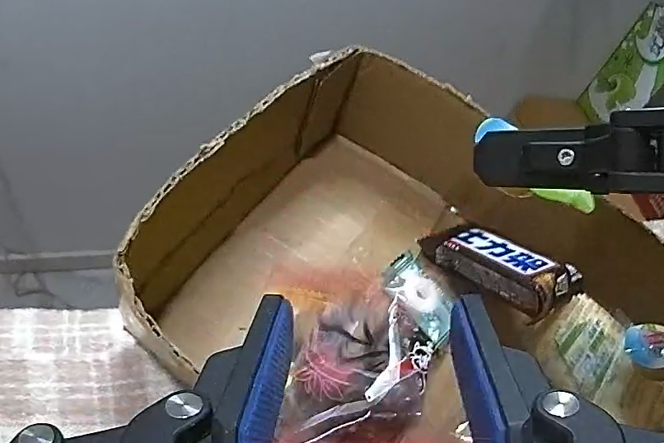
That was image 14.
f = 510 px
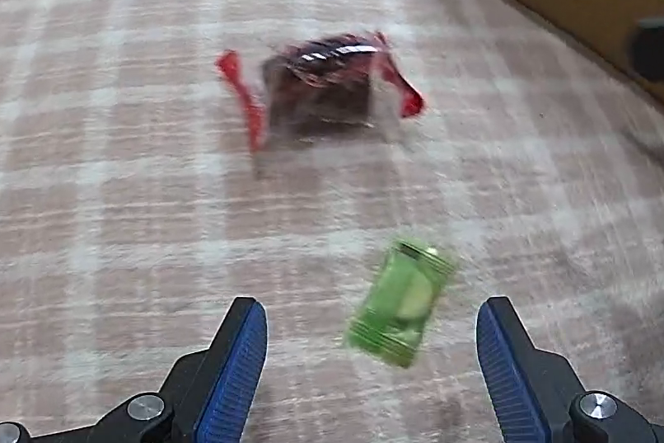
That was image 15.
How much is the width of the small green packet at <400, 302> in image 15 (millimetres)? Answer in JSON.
{"result_mm": 24}
